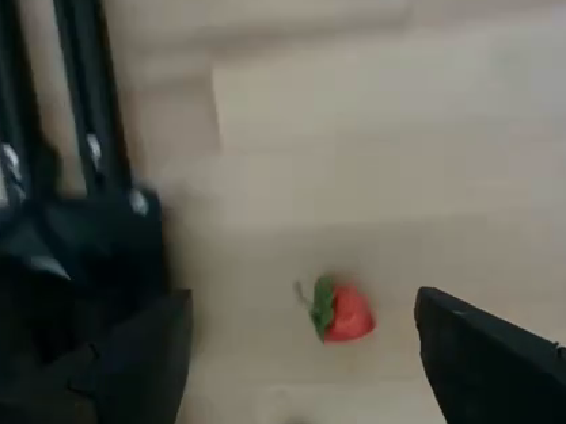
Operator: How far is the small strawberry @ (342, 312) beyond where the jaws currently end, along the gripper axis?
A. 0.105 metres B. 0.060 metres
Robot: A.
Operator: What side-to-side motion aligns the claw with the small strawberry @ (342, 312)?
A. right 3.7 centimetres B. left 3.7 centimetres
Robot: A.
